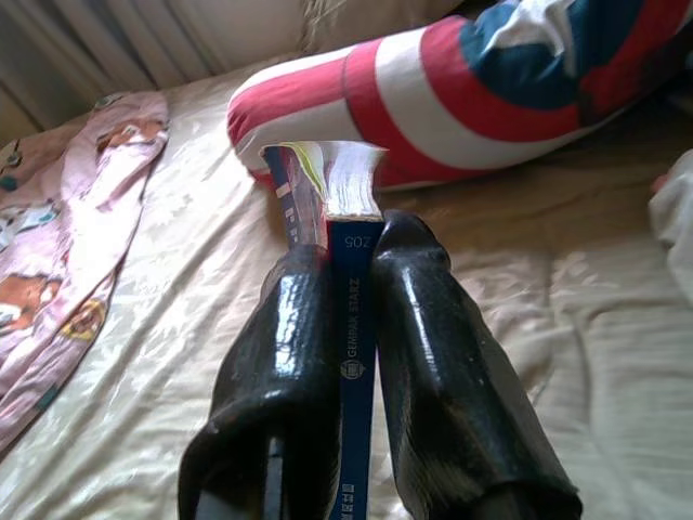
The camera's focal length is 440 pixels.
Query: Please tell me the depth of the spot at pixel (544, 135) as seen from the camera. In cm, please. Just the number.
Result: 52.6
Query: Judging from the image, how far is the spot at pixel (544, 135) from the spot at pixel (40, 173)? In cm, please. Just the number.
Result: 121.7
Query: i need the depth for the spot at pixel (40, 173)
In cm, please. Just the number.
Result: 113.7
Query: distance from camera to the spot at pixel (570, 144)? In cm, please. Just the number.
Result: 58.6
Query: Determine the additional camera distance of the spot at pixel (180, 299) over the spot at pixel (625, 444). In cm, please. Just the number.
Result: 31.0
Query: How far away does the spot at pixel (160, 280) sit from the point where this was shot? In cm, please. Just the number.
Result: 71.0
